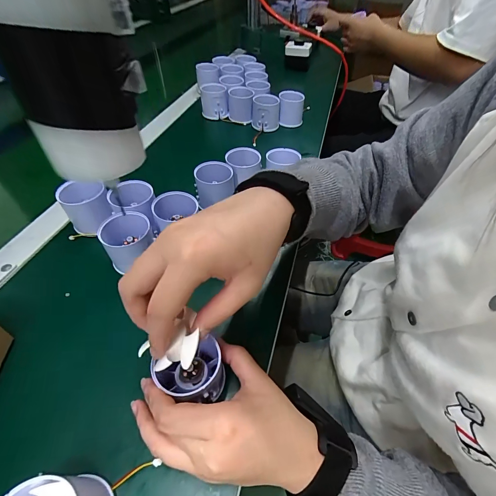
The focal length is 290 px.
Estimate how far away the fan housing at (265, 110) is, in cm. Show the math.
Endpoints: (265, 93), (265, 132)
Real size ≈ 7.8 cm
Size in pixels = 132 − 93 = 39 px
Distance from the camera = focal length × real size / size in pixels = 290 × 7.8 / 39 = 58.0 cm
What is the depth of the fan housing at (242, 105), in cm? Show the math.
Endpoints: (241, 85), (241, 124)
Real size ≈ 8.0 cm
Size in pixels = 124 − 85 = 39 px
Distance from the camera = focal length × real size / size in pixels = 290 × 8.0 / 39 = 59.5 cm
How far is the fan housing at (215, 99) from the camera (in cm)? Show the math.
Endpoints: (214, 82), (214, 120)
Real size ≈ 7.8 cm
Size in pixels = 120 − 82 = 38 px
Distance from the camera = focal length × real size / size in pixels = 290 × 7.8 / 38 = 59.5 cm
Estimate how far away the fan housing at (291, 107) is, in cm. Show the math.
Endpoints: (291, 90), (291, 128)
Real size ≈ 7.8 cm
Size in pixels = 128 − 90 = 38 px
Distance from the camera = focal length × real size / size in pixels = 290 × 7.8 / 38 = 59.5 cm
